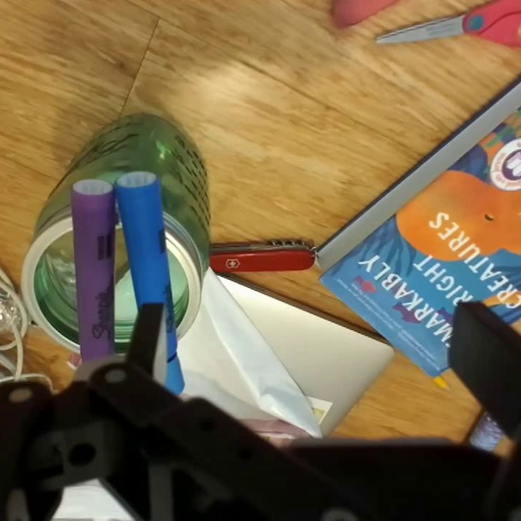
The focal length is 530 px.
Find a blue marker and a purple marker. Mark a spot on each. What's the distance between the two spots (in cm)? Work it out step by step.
Blue marker: at (138, 183), depth ≈ 21.1 cm
Purple marker: at (93, 192), depth ≈ 21.2 cm
Offset in the image plane ≈ 1.8 cm
Depth offset = 21.2 − 21.1 = 0.1 cm
Distance = √(offset in the image plane² + depth offset²) = √(1.8² + 0.1²) = 1.8 cm
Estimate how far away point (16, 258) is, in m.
0.431
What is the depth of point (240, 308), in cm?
44.1
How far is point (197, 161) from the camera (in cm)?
37.0
